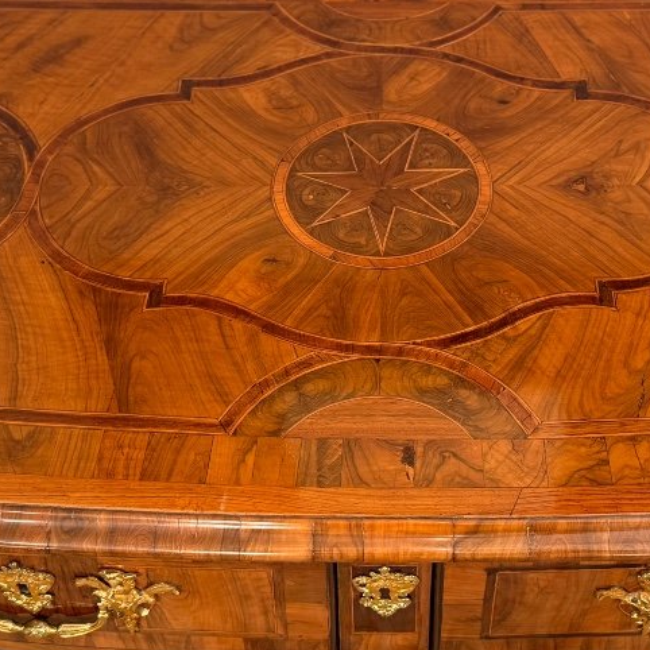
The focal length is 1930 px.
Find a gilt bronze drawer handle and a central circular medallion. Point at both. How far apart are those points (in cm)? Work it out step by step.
Gilt bronze drawer handle: at (26, 598), depth ≈ 151.3 cm
Central circular medallion: at (380, 189), depth ≈ 158.7 cm
Gap in the image plane ≈ 43.0 cm
Depth gap = 158.7 − 151.3 = 7.4 cm
Straight-line distance = √(gap in the image plane² + depth gap²) = √(43.0² + 7.4²) = 43.6 cm
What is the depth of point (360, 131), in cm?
162.2
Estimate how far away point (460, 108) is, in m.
1.636
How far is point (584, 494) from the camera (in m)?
1.410
